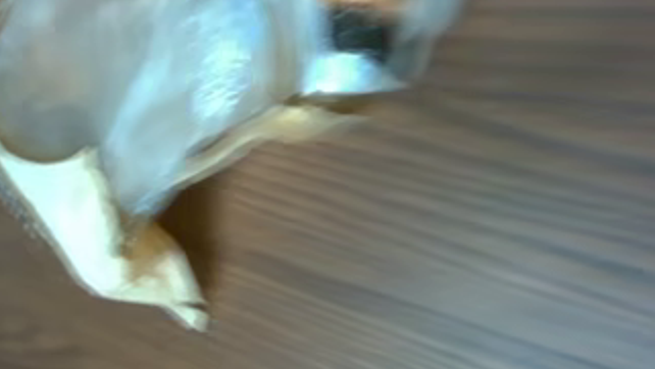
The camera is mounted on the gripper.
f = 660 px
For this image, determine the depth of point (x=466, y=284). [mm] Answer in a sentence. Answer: The scene depth at point (x=466, y=284) is 215 mm.
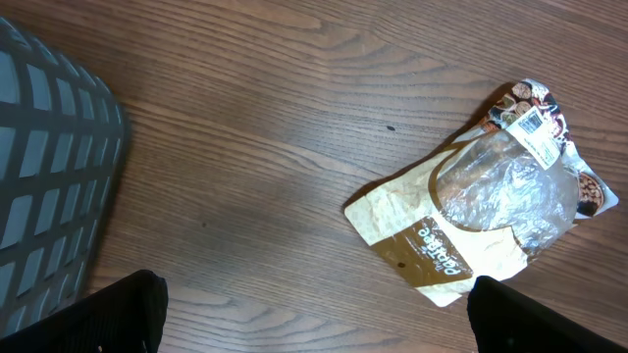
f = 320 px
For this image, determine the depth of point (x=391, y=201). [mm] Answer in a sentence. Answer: The scene depth at point (x=391, y=201) is 296 mm.
